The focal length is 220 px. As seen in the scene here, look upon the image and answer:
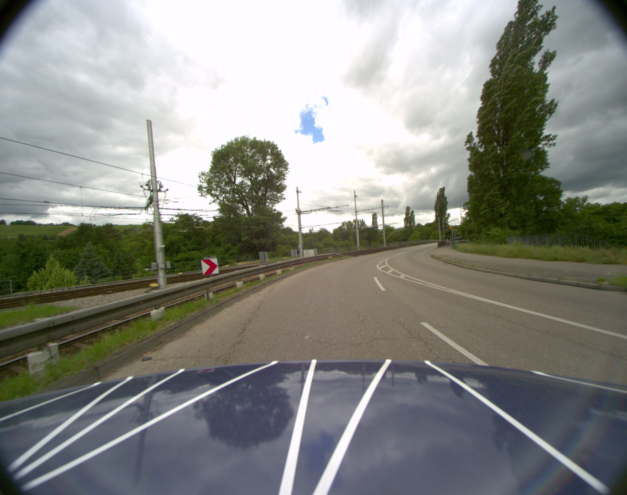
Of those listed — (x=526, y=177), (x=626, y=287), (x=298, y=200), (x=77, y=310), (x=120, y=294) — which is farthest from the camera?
(x=298, y=200)

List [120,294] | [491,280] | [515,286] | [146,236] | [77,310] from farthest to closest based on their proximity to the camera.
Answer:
[146,236], [120,294], [77,310], [491,280], [515,286]

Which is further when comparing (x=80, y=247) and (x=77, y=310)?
(x=80, y=247)

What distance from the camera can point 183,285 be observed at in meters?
16.7

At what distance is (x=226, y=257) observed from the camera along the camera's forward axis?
42.4 metres

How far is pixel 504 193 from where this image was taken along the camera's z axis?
24620 millimetres

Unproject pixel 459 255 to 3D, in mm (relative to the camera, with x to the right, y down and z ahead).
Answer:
(13484, 469, 20470)

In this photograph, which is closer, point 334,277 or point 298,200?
point 334,277

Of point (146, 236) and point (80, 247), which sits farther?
point (80, 247)

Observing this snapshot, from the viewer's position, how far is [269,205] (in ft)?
150

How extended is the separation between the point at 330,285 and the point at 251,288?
3142mm

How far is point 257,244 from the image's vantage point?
46877mm

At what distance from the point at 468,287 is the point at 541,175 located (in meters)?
33.2

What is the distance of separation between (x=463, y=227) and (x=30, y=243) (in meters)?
91.1

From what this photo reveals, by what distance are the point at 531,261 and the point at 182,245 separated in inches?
1922

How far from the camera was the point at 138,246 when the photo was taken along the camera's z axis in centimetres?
5029

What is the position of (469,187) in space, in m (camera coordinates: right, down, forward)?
(19.43, -7.80, 27.67)

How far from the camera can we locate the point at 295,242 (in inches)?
1698

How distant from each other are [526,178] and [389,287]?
26.4m

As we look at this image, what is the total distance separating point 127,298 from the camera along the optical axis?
1342cm

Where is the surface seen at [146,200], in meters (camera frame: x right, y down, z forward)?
(-11.65, -3.43, 15.21)

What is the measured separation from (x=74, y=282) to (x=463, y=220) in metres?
53.3

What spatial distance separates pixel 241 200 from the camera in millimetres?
40755
